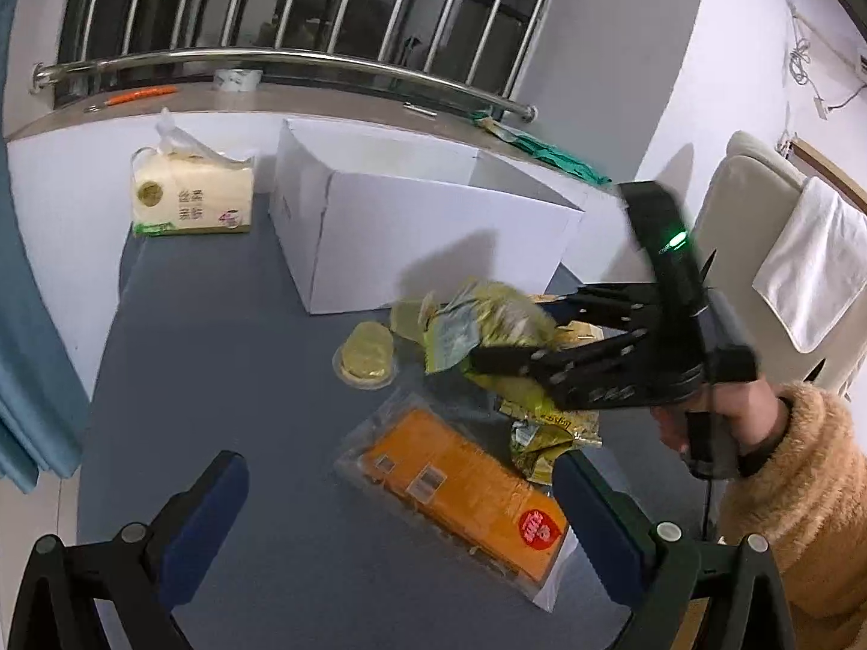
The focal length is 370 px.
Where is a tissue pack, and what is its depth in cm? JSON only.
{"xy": [191, 199], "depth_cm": 30.2}
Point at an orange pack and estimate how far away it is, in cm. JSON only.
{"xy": [458, 488], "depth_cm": 19.2}
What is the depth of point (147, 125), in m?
0.311
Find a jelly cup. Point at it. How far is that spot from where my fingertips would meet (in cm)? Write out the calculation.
Where the fingertips would meet: pixel (402, 442), depth ~ 13.1 cm
Jelly cup: pixel (366, 353), depth ~ 26.6 cm
Forward = object depth - fingertip depth = 26.6 - 13.1 = 13.5 cm
Right of the fingertips ~ -2.6 cm
Down from the fingertips ~ -2.9 cm
Total distance = sqrt(forward**2 + right**2 + down**2) = sqrt(13.5**2 + (-2.6)**2 + (-2.9)**2) = 14.1 cm
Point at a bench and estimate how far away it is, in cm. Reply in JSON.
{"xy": [218, 350], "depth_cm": 23.3}
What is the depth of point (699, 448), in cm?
18.1
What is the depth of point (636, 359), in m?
0.166
